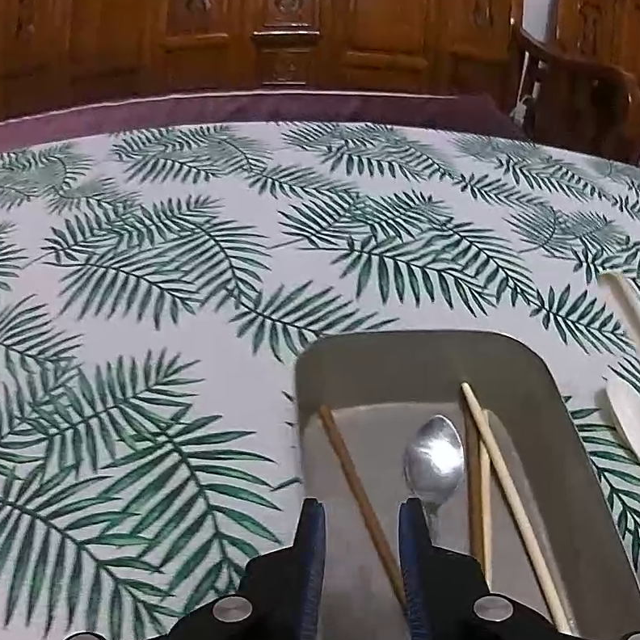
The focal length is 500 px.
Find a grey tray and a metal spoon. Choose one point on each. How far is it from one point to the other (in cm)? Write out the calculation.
Grey tray: pixel (380, 382), depth: about 25.9 cm
Metal spoon: pixel (434, 455), depth: about 23.5 cm
Gap in the image plane: about 4.3 cm
Depth gap = 25.9 - 23.5 = 2.4 cm
Straight-line distance = sqrt(gap in the image plane^2 + depth gap^2) = sqrt(4.3^2 + 2.4^2) = 4.9 cm
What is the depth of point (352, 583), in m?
0.206
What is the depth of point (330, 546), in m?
0.216
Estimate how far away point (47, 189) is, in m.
0.421
